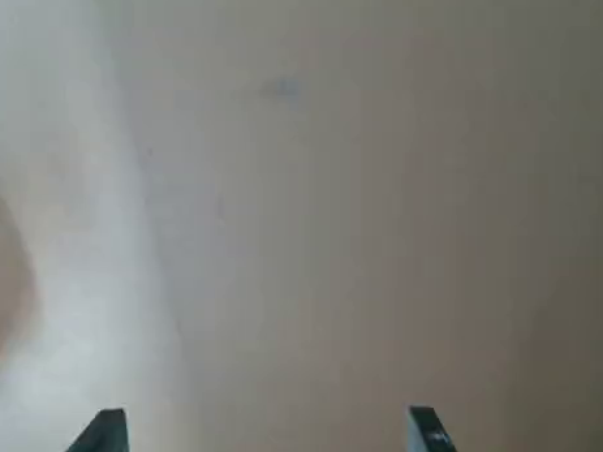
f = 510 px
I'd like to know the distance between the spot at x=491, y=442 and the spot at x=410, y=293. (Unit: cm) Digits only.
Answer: 24.3
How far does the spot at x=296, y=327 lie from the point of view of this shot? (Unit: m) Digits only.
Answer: 0.617
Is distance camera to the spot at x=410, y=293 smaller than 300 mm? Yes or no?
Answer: no
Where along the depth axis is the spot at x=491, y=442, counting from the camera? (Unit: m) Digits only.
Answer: 0.661
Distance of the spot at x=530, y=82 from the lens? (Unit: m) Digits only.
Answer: 0.561
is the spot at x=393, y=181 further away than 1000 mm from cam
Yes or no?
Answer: no
